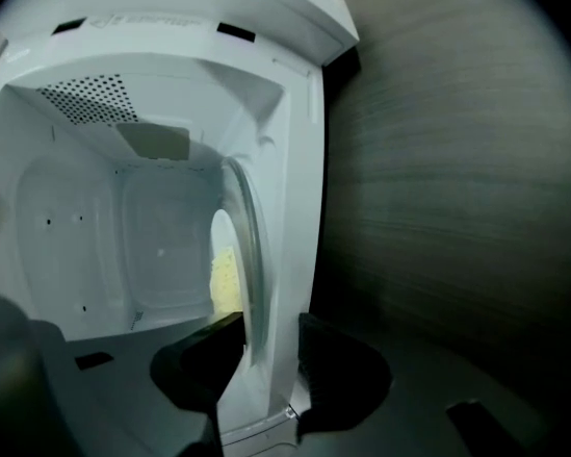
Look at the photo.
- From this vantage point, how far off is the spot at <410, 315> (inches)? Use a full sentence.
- Relative to the camera, the spot at <410, 315> sits at a depth of 2.5in.
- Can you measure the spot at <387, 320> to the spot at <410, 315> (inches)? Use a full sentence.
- Measured in 3D, the distance from the spot at <387, 320> to the spot at <410, 315> is 0.6in.
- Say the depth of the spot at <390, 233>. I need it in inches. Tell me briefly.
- The camera depth at the spot at <390, 233> is 3.0in.
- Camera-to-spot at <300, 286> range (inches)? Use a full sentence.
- The estimated depth of the spot at <300, 286> from the camera is 3.7in.
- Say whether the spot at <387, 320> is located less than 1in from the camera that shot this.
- No
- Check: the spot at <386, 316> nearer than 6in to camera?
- Yes
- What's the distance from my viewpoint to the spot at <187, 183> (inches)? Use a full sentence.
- The z-distance from the camera to the spot at <187, 183> is 10.6in.
